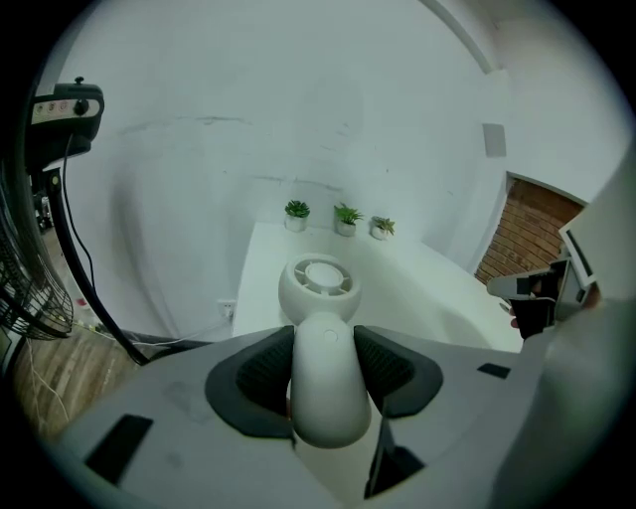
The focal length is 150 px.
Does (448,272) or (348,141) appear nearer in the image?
(348,141)

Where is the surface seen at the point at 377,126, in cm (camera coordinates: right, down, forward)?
(17.6, -40.9, 37.8)

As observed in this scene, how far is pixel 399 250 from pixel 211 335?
92.2 cm

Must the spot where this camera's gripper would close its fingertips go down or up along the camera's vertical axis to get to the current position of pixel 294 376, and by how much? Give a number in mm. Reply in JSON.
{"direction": "down", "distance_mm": 27}

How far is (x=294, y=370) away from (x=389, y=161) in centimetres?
59.9

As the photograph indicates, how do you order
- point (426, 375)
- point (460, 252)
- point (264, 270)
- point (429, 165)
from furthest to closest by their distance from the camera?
point (460, 252), point (429, 165), point (264, 270), point (426, 375)

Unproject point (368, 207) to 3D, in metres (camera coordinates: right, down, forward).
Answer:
(0.167, -0.170, 0.515)

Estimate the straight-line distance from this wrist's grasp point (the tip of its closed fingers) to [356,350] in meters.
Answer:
0.03

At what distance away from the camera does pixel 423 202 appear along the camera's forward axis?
58.4 cm

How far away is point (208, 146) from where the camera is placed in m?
0.28

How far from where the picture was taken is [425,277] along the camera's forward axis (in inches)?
14.30

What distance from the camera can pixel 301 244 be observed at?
1.193 feet

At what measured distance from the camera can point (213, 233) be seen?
0.39 m

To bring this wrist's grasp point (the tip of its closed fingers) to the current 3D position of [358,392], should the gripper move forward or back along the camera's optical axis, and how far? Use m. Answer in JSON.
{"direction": "back", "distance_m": 0.038}

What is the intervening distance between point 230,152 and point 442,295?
0.65 m

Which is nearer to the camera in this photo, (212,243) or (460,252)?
(212,243)

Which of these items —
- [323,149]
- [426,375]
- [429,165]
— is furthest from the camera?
[429,165]

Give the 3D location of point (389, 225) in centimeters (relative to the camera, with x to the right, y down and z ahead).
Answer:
(24.0, -10.5, 50.6)

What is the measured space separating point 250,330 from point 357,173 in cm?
49.3

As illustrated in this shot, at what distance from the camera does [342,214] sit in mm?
457

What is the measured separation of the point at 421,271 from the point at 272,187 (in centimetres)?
49.2

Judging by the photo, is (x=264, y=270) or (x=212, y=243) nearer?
(x=264, y=270)

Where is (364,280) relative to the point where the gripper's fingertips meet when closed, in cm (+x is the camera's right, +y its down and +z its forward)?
(7.6, -0.1, 17.9)

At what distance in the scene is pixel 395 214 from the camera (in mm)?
566

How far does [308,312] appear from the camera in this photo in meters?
0.11

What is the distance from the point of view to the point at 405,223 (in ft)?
2.00

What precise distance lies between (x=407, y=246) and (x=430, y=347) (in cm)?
59.2
